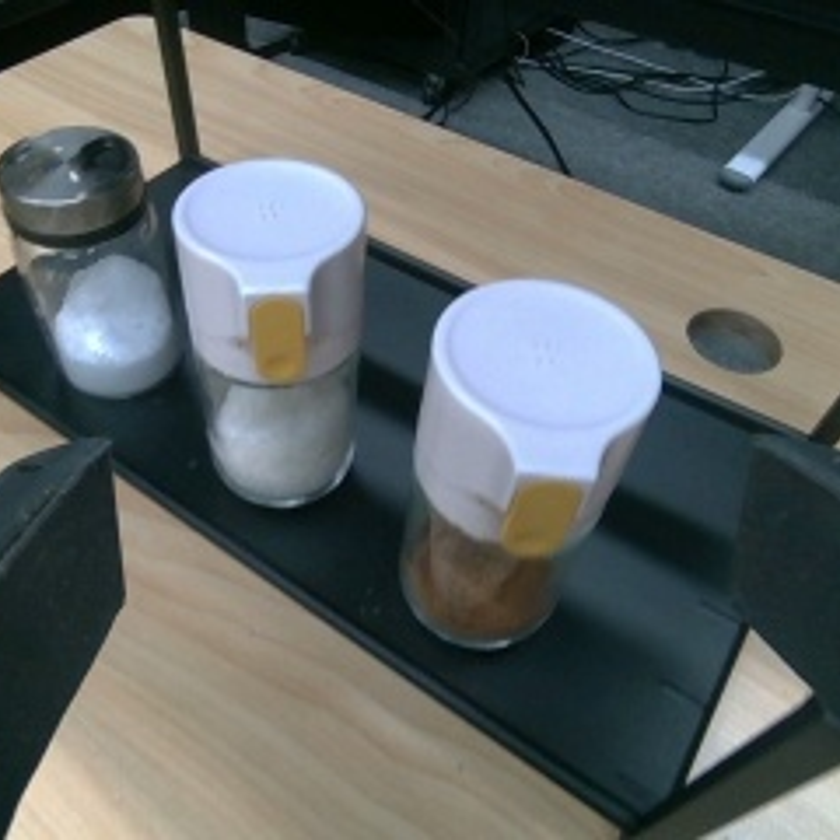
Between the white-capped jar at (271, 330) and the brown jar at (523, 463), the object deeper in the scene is the white-capped jar.
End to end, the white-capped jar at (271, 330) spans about 13.0 cm.
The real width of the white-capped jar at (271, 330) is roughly 5.6 cm.
